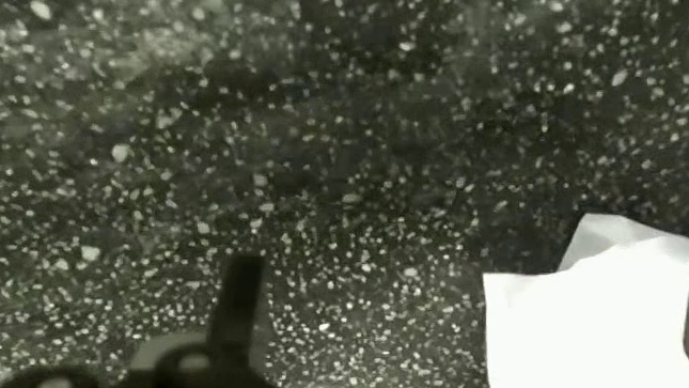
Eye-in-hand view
Along the viewing direction, how far away is the point at (35, 168), in millimetres? Leave out the unit. Answer: 193
How far does the point at (425, 319) lie from the point of view of this shot, in millimetres? Leave out the unit. Answer: 237
Work out how far the point at (35, 168) is from the point at (123, 168). (in millimetres) Leave out the unit. Answer: 22
